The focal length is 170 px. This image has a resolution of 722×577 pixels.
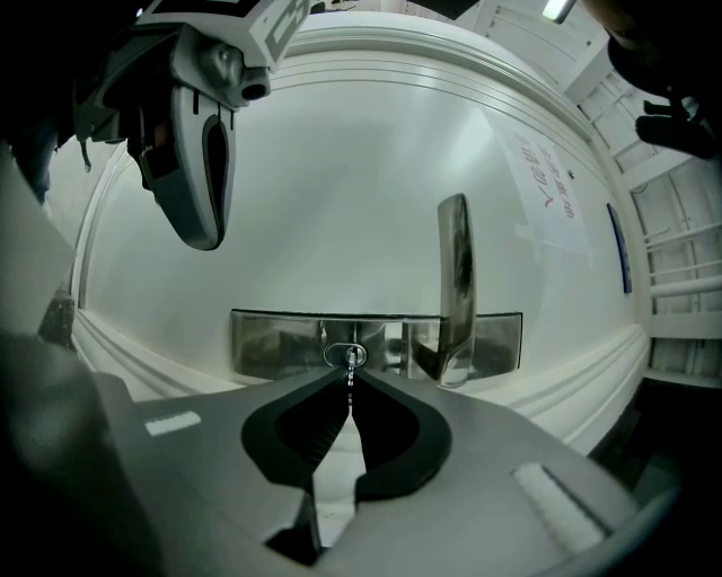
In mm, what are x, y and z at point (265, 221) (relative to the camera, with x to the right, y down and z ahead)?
(-109, -74, 178)

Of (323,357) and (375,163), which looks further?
(375,163)

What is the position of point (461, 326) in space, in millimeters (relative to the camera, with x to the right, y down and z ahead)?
(65, 27, 96)

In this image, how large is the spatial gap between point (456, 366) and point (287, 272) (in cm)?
17.4

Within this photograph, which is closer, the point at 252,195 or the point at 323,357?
the point at 323,357

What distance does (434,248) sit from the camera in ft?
0.567

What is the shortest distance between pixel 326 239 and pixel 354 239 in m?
0.030

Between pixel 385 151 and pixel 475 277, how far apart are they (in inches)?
7.58

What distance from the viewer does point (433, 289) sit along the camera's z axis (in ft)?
0.553

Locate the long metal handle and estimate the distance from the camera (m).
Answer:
(455, 282), 0.103 m

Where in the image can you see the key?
(352, 363)

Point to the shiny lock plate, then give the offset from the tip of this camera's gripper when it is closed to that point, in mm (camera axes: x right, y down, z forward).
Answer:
(271,344), offset (-80, 7, 47)

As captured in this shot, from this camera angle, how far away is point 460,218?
0.101 m

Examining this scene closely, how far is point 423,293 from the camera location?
16.8 cm

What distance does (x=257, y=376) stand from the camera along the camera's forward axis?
0.494ft

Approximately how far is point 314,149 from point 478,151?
9.60 inches

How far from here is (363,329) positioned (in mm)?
154

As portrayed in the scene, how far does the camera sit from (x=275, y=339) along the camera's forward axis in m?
0.154

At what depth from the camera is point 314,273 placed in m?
0.172

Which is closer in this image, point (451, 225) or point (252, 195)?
point (451, 225)
